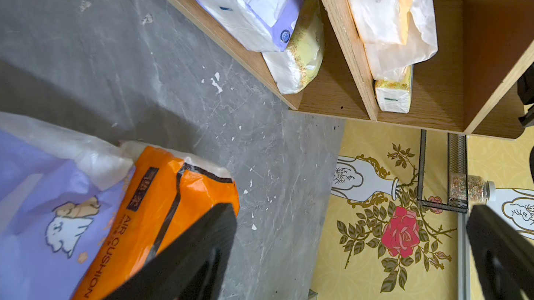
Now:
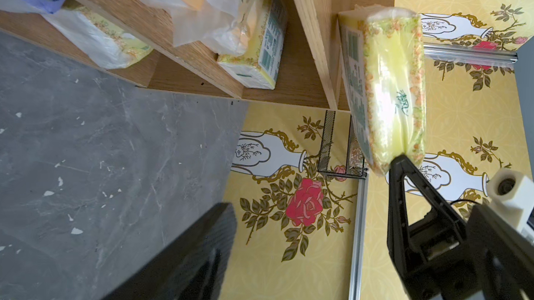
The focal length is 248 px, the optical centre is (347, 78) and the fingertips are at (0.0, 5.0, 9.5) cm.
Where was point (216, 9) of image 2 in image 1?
[420, 43]
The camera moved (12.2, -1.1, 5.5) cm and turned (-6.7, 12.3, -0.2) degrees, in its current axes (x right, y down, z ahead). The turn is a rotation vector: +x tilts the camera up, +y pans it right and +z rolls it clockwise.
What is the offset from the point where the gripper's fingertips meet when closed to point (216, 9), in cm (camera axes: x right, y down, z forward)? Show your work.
In image 1: (420, 43)
Lens distortion: small
Without the rotation = (420, 43) rotated by (6.7, -12.3, 0.2) degrees = (366, 15)
Parallax in x = 366 − 216 = 150 px
Pixels from centre = 366 − 347 = 19 px
Depth = (focal length × move right − pixels from centre × move ahead) / parallax = (248 × 12.2 − 19 × 5.5) / 150 = (3025.6 − 104.5) / 150 = 2921.1 / 150 = 19.5 cm
Right of the camera ≈ -10.2 cm
Down from the camera ≈ -5.1 cm
Offset = (right, down, depth) − fingertips = (-10.2, -5.1, 19.5) − (0.0, 5.0, 9.5) = (-10.2, -10.1, 10.0) cm
Is that point where the fingertips would close? no
